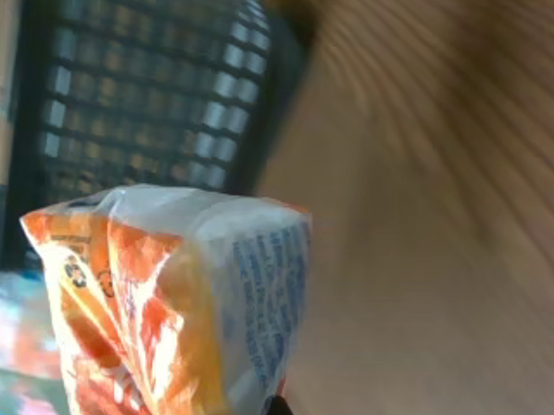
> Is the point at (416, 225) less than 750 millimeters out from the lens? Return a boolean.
True
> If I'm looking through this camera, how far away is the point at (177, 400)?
7.4 centimeters.
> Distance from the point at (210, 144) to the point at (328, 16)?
17.0 centimeters.
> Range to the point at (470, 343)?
27.3 centimeters.
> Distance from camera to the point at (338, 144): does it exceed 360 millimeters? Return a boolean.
True
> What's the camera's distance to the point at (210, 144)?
60.0 centimeters.
